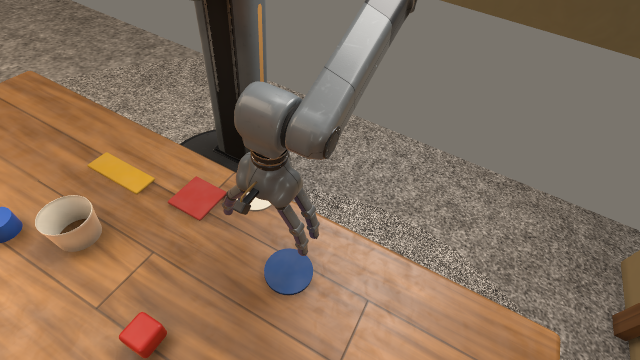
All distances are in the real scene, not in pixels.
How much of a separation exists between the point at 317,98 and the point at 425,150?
73.00 inches

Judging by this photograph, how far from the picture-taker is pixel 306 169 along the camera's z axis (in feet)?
6.413

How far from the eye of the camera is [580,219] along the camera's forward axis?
1912 millimetres

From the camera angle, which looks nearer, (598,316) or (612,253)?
(598,316)

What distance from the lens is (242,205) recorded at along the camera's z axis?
20.14 inches

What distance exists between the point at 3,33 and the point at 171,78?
4.642ft

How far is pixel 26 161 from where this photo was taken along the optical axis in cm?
84.9

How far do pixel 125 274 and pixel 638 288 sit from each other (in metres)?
2.070

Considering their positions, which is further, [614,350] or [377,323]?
[614,350]

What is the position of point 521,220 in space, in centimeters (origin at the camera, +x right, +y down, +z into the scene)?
(111.1, 22.3, 186.4)

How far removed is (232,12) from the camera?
1.056m

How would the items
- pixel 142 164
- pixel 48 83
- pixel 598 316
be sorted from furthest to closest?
pixel 598 316, pixel 48 83, pixel 142 164

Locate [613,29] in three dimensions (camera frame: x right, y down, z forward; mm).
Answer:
(2937, -1506, 3384)

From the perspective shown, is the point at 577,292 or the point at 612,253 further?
the point at 612,253

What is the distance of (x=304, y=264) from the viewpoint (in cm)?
73.0

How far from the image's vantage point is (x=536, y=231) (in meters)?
1.823

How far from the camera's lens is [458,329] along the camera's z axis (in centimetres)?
67.9

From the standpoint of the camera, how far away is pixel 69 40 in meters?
2.599

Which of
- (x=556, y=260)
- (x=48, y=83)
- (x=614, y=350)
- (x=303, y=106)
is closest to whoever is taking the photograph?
(x=303, y=106)

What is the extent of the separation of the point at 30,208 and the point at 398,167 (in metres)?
1.710

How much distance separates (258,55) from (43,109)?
0.660m

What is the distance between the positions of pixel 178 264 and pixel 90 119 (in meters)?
0.568

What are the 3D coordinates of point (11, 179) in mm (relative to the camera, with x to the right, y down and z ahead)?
(-738, -1, 809)
